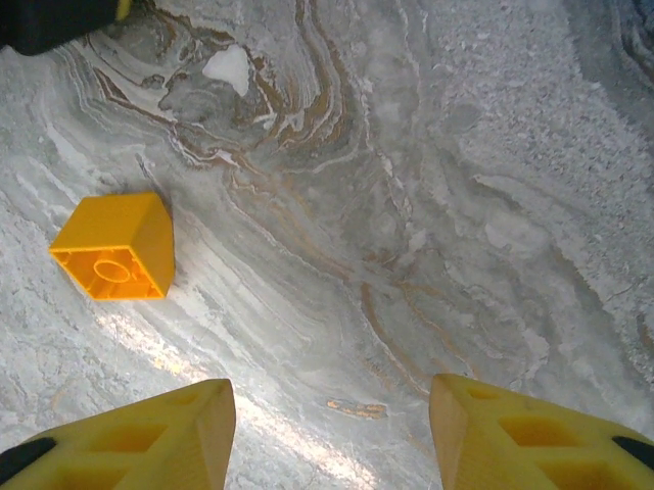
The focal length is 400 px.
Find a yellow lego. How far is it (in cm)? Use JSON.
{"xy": [114, 244], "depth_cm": 13.7}
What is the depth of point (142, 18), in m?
0.17
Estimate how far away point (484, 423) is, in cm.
6.7
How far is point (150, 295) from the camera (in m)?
0.16
